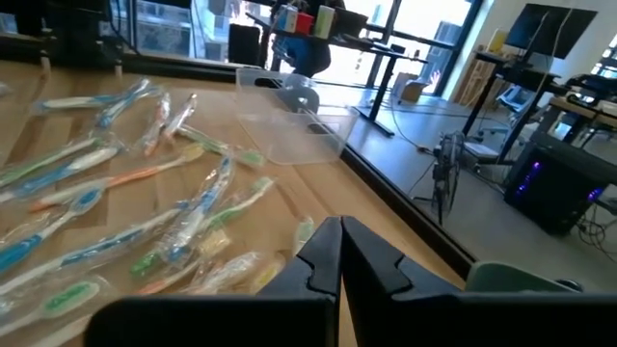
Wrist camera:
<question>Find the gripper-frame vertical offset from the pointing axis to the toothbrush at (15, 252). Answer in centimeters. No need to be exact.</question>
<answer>The gripper should go 8cm down.</answer>
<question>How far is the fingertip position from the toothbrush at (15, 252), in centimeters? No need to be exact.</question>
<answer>26cm, roughly.</answer>
